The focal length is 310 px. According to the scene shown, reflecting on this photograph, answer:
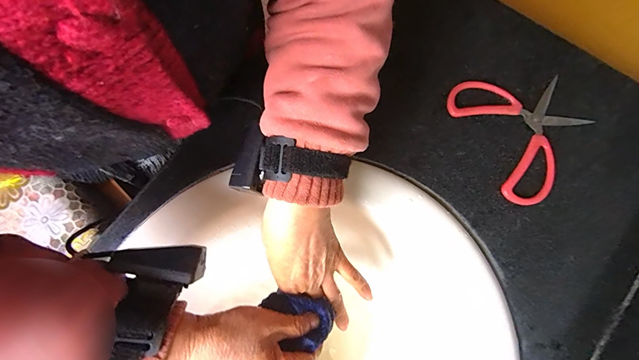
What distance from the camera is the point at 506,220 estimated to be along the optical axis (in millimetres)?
345

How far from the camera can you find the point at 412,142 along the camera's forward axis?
36.9 cm

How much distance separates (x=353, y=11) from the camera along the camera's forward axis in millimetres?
216

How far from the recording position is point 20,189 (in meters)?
0.385

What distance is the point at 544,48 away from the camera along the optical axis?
15.26 inches

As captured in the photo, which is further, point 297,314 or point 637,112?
point 637,112

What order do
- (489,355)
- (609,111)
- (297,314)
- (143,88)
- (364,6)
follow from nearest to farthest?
1. (143,88)
2. (364,6)
3. (297,314)
4. (489,355)
5. (609,111)

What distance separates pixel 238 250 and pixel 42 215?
23.7 centimetres

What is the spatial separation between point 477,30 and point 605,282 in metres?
0.323

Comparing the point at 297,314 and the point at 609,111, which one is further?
the point at 609,111

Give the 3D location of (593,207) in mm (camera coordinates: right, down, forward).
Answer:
(310, 31, 352)

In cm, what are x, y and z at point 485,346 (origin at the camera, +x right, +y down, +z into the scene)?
(16.7, 16.7, 31.2)

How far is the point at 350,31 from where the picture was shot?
8.57 inches

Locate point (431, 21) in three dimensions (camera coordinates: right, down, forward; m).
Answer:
(0.143, -0.201, 0.394)

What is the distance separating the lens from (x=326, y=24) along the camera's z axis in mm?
218

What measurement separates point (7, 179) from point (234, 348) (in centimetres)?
37.7

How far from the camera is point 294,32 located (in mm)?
229

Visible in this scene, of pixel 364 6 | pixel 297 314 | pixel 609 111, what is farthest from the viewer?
pixel 609 111

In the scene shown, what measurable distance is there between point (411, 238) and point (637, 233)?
24.7 cm

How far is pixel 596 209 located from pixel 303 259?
1.111 feet

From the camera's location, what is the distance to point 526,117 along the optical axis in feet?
1.199

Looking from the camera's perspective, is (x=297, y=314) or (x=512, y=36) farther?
(x=512, y=36)

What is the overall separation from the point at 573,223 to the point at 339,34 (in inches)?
13.22
